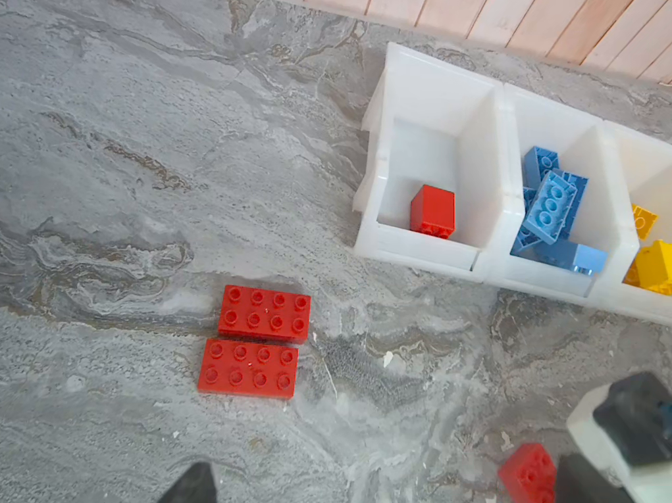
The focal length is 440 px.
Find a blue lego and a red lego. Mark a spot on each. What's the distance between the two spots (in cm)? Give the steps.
Blue lego: at (545, 215), depth ≈ 41.0 cm
Red lego: at (243, 369), depth ≈ 30.6 cm
Difference in the image plane ≈ 26.6 cm
Depth difference = 41.0 − 30.6 = 10.4 cm
Distance = √(difference in the image plane² + depth difference²) = √(26.6² + 10.4²) = 28.6 cm
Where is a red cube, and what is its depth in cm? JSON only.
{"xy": [436, 202], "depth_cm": 40.3}
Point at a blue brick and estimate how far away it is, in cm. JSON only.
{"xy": [576, 180], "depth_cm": 45.1}
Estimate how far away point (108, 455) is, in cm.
27.8
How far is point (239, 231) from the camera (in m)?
0.37
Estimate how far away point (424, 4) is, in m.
0.57
